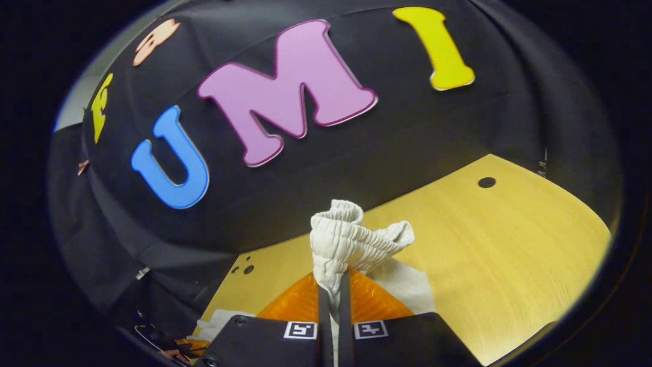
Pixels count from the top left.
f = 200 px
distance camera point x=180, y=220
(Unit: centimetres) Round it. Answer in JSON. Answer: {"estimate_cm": 49}
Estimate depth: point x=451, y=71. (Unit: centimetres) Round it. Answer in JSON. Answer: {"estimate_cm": 29}
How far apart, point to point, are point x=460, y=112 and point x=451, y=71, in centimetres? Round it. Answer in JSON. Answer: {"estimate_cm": 12}
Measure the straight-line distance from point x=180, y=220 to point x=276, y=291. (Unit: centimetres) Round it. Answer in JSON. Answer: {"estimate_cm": 41}
